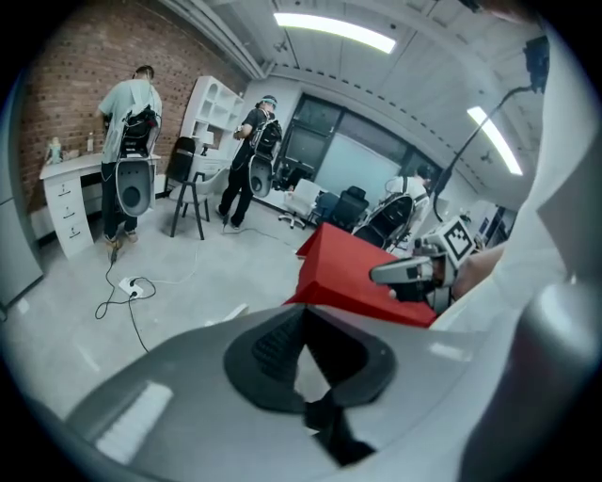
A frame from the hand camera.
Input: how much farther is point x=241, y=116 compared to point x=416, y=298
No need to be exact. Write numbers in words.
Output: two hundred eight centimetres
Input: i need the depth for point x=388, y=150
No need to be exact. Write numbers in words.
Output: two hundred fifty-eight centimetres
Input: Can you tell me whether point x=243, y=158 or point x=317, y=121 is closer to the camera?
Output: point x=243, y=158
